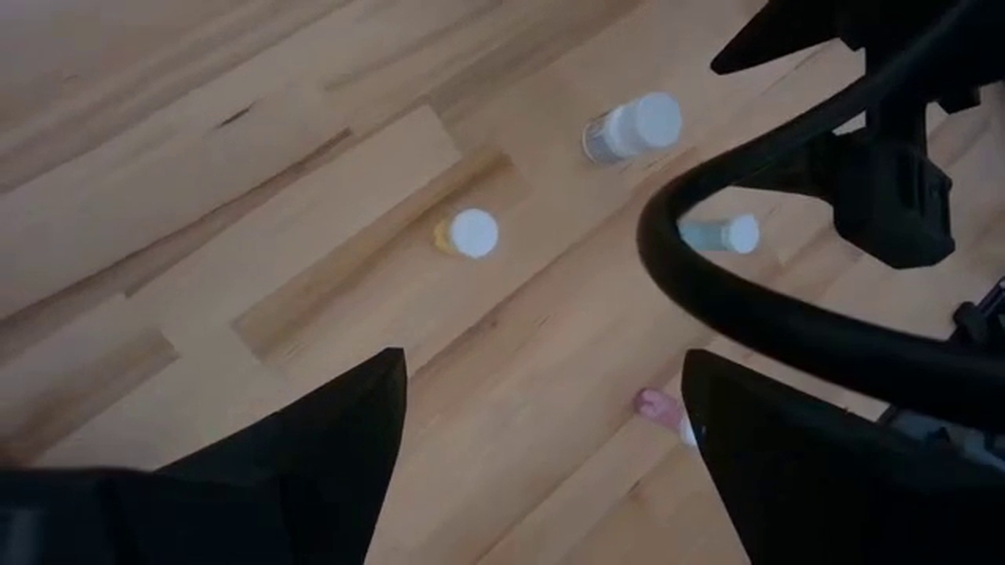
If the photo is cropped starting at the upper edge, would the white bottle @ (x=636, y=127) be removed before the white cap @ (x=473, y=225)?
yes
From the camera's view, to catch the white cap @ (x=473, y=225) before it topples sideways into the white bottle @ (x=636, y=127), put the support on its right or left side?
right
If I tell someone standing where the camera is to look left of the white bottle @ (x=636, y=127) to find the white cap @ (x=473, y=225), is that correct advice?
yes
